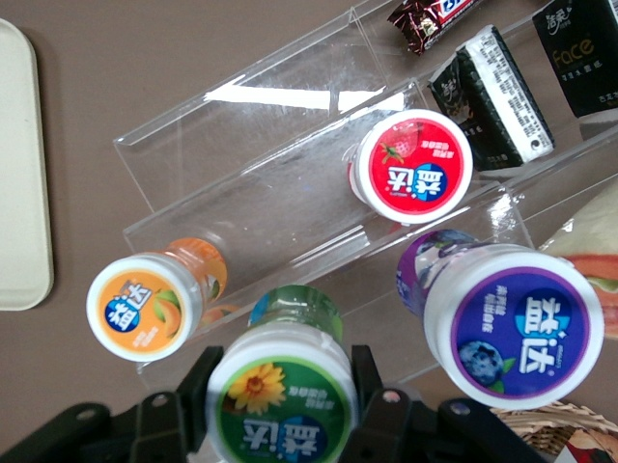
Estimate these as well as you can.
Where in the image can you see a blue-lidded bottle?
(512, 324)
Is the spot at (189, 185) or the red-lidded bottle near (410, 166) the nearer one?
the red-lidded bottle near (410, 166)
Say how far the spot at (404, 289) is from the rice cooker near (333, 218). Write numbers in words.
rice cooker not visible
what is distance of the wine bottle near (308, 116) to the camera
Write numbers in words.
no wine bottle in view
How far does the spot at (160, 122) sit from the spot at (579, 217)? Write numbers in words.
thirteen inches
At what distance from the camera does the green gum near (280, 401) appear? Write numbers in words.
five inches
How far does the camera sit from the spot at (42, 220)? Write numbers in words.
fourteen inches
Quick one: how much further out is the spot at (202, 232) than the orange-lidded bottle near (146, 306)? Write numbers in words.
seven inches
